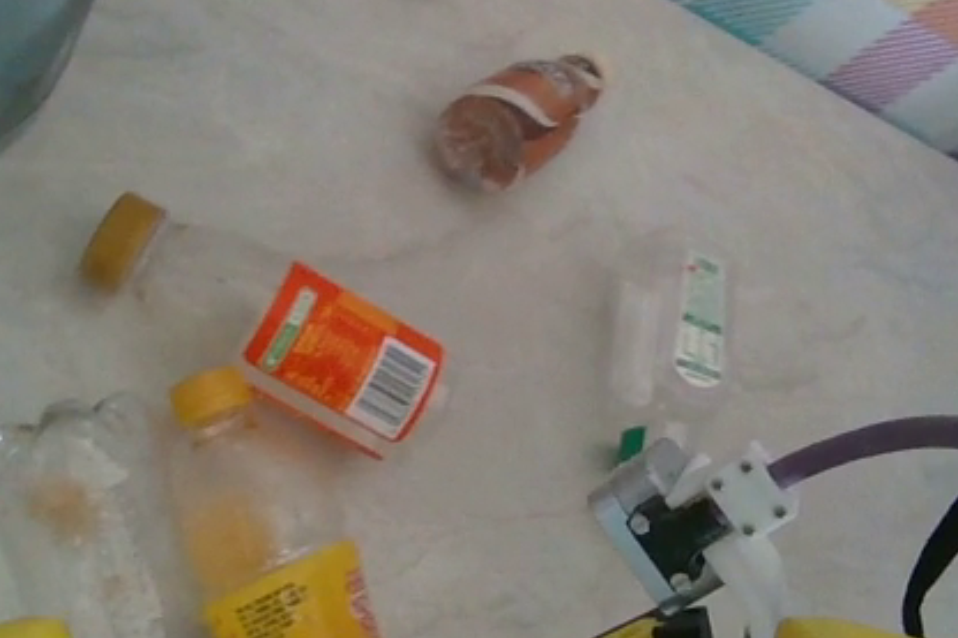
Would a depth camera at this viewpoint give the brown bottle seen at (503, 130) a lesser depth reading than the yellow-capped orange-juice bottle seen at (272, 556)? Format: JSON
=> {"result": "no"}
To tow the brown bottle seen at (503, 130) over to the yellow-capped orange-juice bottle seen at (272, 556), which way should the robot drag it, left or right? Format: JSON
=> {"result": "left"}
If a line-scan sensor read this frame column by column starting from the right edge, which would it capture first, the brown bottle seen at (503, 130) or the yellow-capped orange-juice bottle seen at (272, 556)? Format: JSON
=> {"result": "the brown bottle"}
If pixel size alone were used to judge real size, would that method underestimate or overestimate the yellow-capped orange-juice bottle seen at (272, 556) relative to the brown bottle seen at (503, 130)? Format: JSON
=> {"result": "overestimate"}
